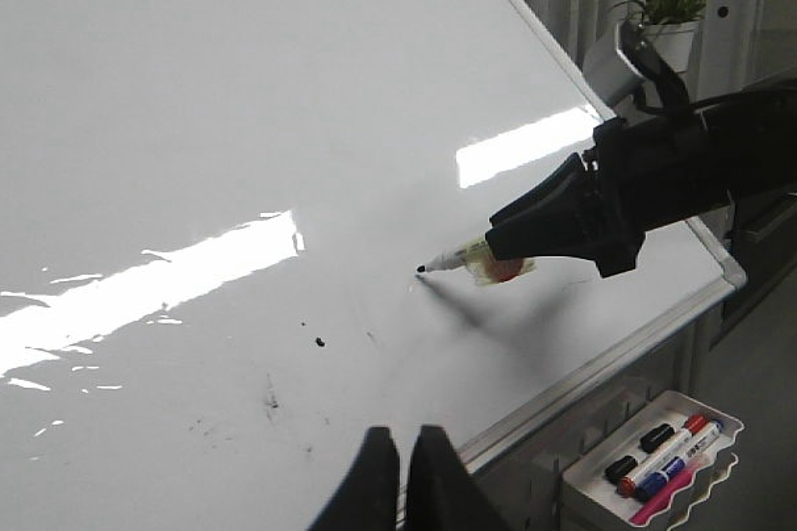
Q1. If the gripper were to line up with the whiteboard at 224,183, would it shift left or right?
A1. left

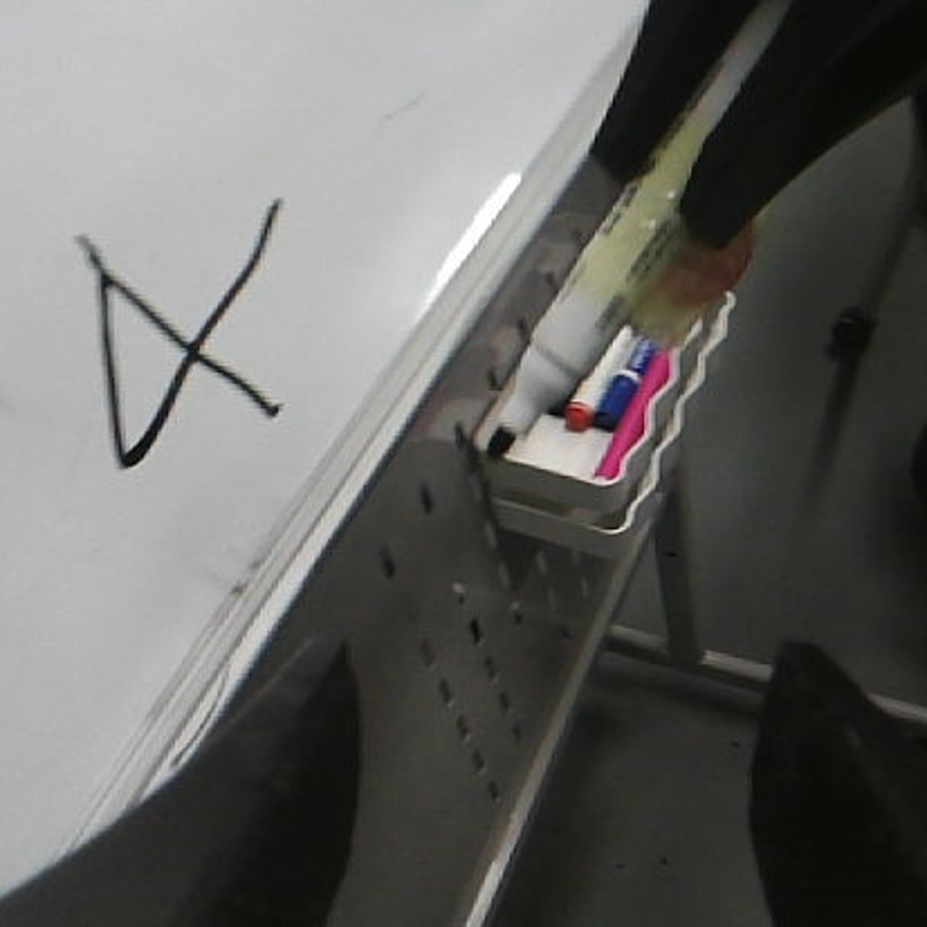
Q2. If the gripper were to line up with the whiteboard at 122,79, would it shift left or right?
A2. left

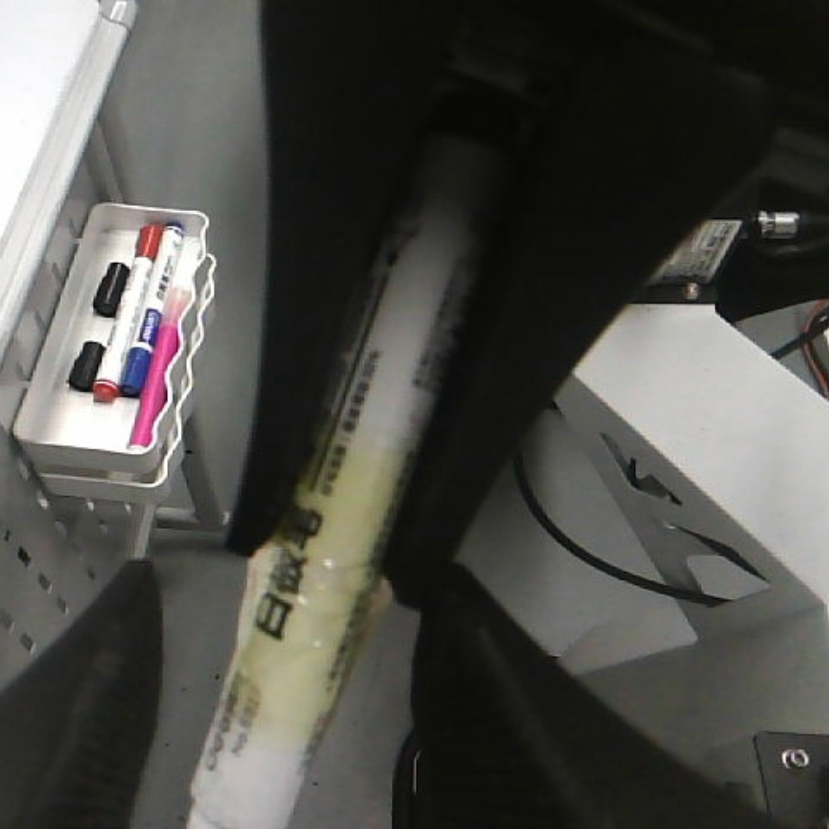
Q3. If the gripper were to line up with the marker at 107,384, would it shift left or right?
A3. left

